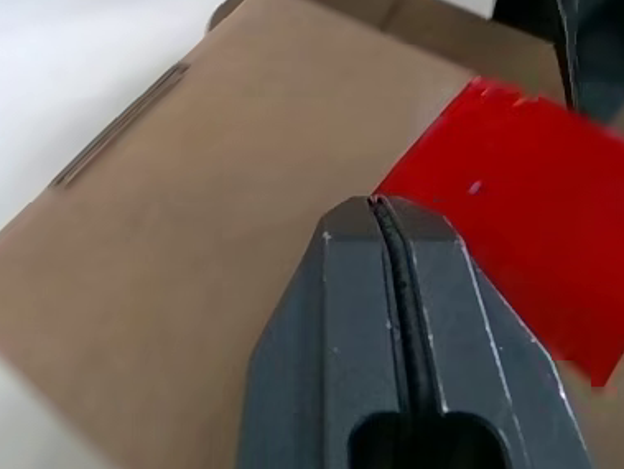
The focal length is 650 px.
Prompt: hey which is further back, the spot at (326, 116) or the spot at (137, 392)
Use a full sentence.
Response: Comparing the spot at (326, 116) with the spot at (137, 392), the object at greater depth is the spot at (326, 116).

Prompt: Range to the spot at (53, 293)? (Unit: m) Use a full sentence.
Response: The camera is separated from the spot at (53, 293) by 0.107 m.

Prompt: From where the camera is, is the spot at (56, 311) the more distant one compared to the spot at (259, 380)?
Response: Yes

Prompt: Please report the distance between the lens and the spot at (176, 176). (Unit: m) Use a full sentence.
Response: The distance from the camera to the spot at (176, 176) is 0.118 m.

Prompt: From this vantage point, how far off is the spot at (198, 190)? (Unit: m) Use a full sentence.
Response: The spot at (198, 190) appears at a camera distance of 0.116 m.

